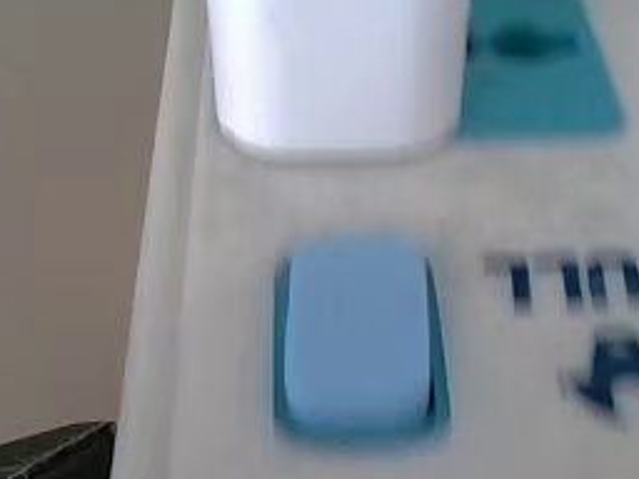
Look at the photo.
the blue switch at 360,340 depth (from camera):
0.08 m.
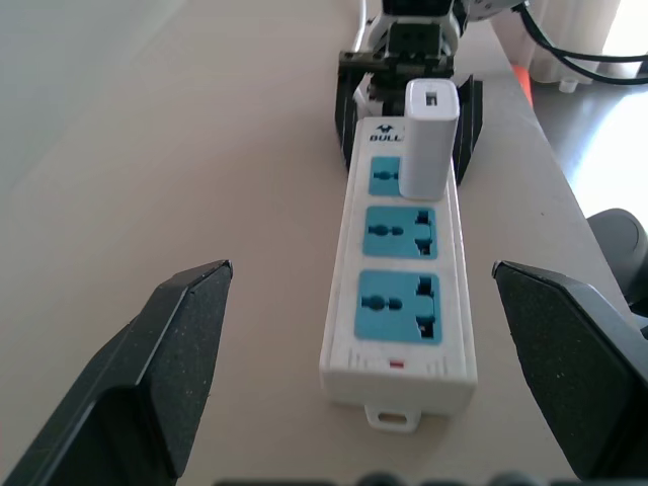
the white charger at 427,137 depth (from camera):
0.16 m.
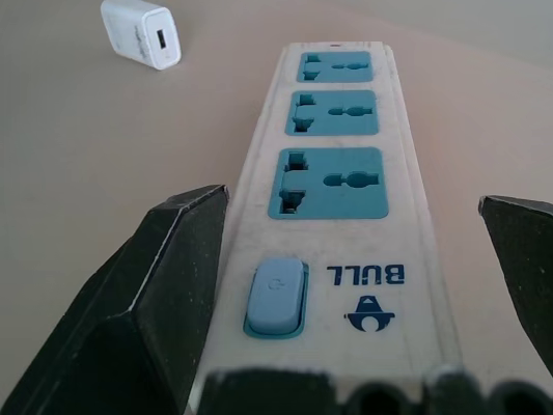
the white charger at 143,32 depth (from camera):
0.27 m.
